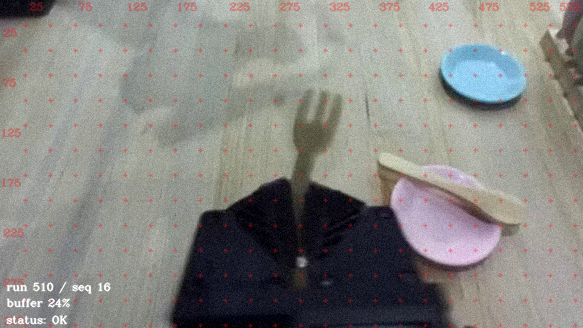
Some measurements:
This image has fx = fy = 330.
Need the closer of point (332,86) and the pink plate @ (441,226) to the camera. The pink plate @ (441,226).
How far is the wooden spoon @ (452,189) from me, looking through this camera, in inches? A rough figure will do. 10 inches.
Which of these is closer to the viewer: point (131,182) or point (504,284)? Point (504,284).
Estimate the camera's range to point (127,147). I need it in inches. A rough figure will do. 12 inches.
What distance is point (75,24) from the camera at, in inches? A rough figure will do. 16 inches.
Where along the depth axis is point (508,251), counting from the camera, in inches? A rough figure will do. 10 inches.
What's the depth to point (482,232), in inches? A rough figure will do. 9 inches.
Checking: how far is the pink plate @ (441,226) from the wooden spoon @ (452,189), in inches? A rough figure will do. 1 inch.
